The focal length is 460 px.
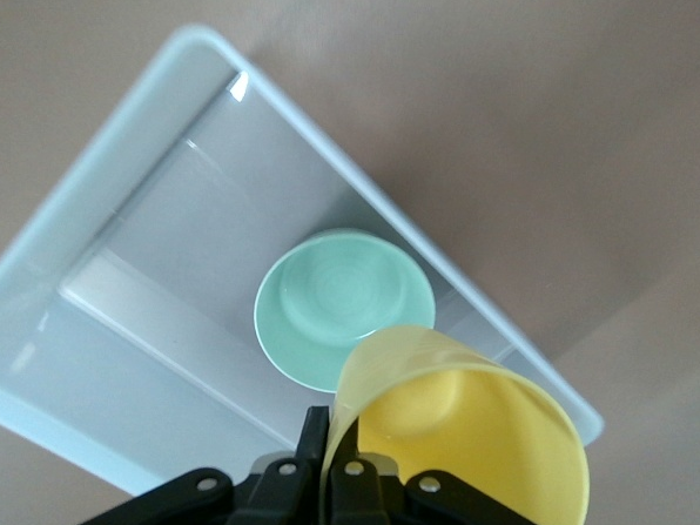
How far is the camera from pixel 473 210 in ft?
1.07

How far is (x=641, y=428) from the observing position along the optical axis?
41.9 centimetres

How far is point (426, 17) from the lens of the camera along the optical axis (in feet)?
0.90

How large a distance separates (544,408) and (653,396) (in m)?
0.33

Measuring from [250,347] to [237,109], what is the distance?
18.2 centimetres

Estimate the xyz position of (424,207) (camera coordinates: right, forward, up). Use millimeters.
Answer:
(53, 325, 39)

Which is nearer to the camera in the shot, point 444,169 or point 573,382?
point 444,169

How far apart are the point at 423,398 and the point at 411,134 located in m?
0.17

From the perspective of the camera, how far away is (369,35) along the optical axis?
279 mm

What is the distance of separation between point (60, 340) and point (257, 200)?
0.619 feet

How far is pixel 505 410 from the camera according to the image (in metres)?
0.18

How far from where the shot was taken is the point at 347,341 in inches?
14.40

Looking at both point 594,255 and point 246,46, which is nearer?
point 246,46

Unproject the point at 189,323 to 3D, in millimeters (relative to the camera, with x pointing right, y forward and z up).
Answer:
(-125, 357, -48)

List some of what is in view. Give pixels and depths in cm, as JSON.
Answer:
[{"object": "cup", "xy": [475, 445], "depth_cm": 19.4}]

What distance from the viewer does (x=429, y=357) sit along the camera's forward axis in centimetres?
15.6

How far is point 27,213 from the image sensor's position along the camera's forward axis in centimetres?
31.9

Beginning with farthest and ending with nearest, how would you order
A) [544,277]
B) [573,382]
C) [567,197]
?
[573,382]
[544,277]
[567,197]
